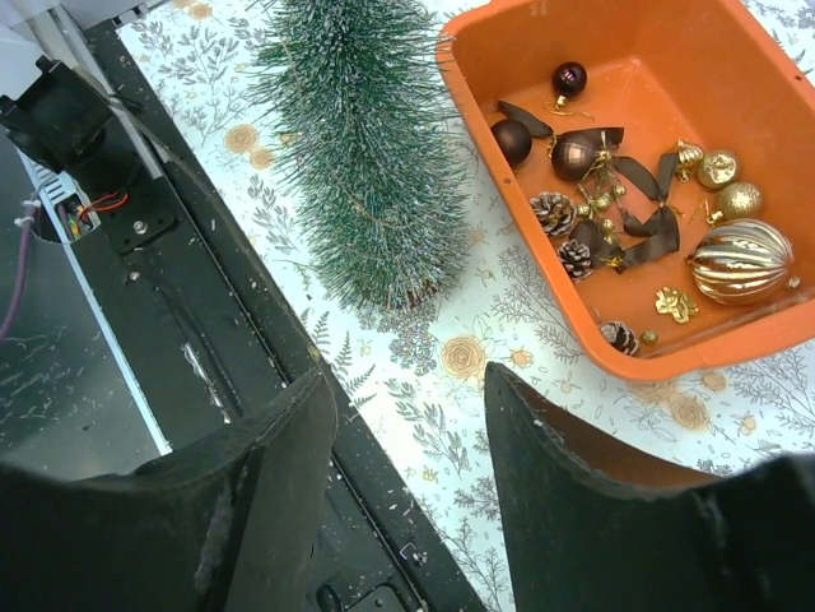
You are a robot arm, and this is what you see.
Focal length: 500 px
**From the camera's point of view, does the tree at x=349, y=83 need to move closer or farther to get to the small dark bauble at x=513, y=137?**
farther

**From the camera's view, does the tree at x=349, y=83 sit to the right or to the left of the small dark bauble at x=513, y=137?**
left

